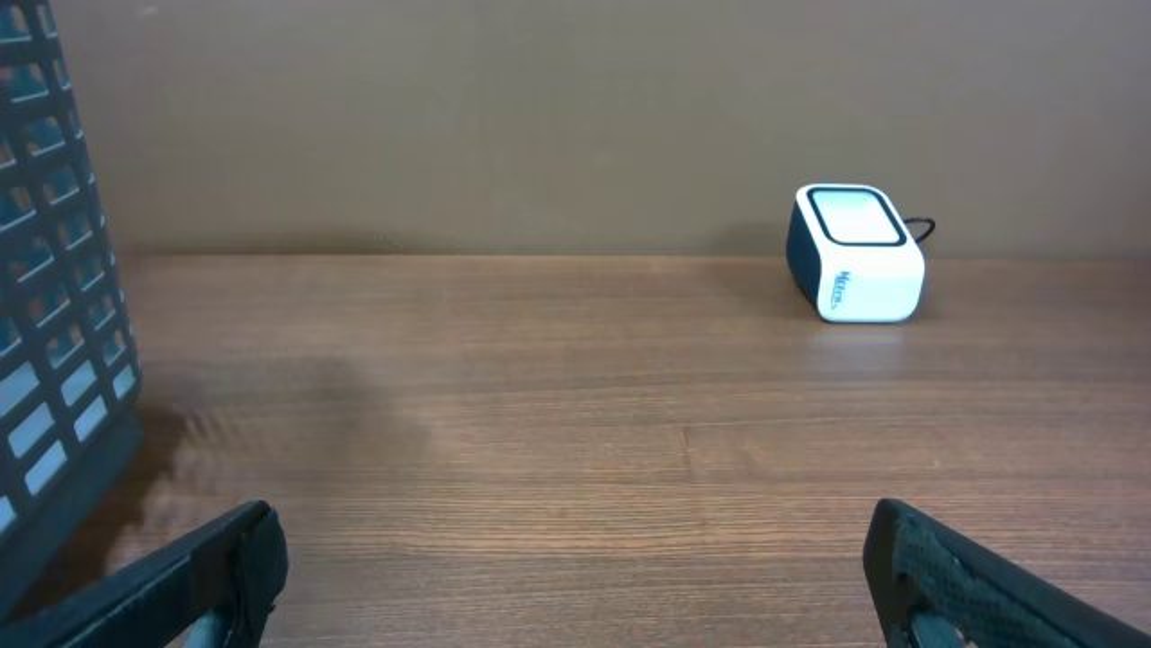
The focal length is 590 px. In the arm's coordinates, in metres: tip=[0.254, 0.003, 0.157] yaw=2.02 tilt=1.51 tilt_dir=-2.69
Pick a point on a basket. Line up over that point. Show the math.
Basket: pixel (69, 366)
Where the gripper would land: below the image
Gap right in the image ~ -0.252 m
Gap up in the image ~ 0.173 m
Image right, in the arm's axes = (cos(yaw), sin(yaw)) = (cos(2.02), sin(2.02)) = (-0.434, 0.901)
Image up, in the arm's axes = (-sin(yaw), cos(yaw)) = (-0.901, -0.434)
Move = gap right * image right + gap up * image up = -0.252 * (-0.434, 0.901) + 0.173 * (-0.901, -0.434) = (-0.047, -0.302) m
New position = tip + move = (0.254, 0.003) + (-0.047, -0.302) = (0.207, -0.299) m
Length of the move = sqrt((-0.047)**2 + (-0.302)**2) = 0.306 m
Lined up before the move (within 0.02 m)? 0.306 >= 0.02, so no
